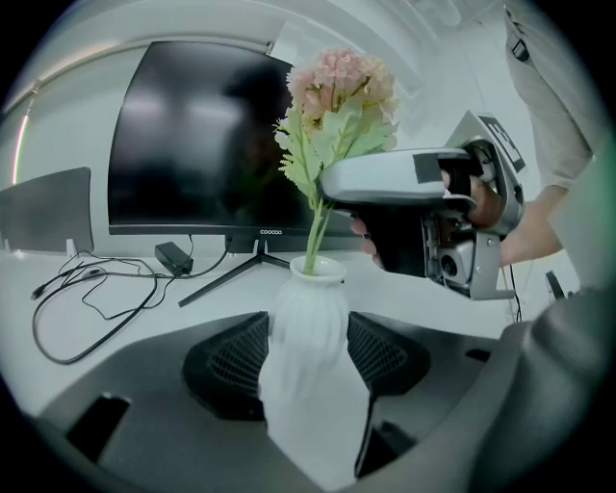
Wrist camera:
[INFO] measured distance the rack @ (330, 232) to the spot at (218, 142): not visible
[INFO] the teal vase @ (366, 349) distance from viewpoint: teal vase not found
[INFO] dark monitor pixel: (203, 145)
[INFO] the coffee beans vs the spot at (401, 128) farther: can't see any coffee beans
